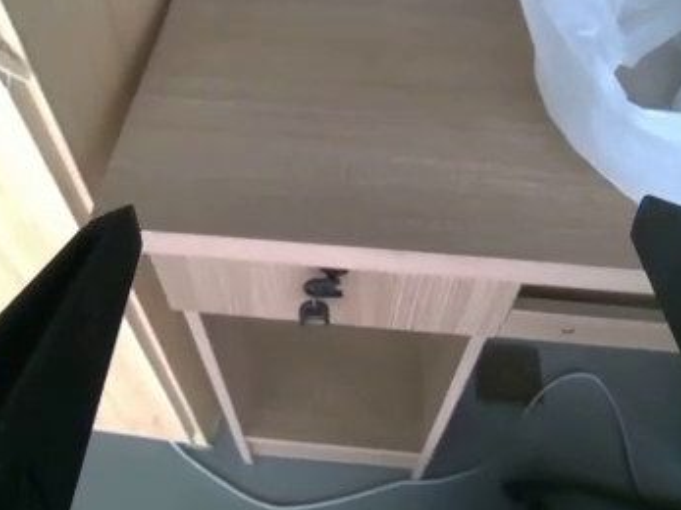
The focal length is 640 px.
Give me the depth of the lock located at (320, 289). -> The estimated depth of the lock located at (320, 289) from the camera is 48.8 cm.
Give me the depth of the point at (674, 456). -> The estimated depth of the point at (674, 456) from the camera is 108.7 cm.
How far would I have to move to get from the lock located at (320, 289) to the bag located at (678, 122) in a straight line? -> A straight line from the lock located at (320, 289) to the bag located at (678, 122) would be 25.9 cm long.
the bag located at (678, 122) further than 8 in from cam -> yes
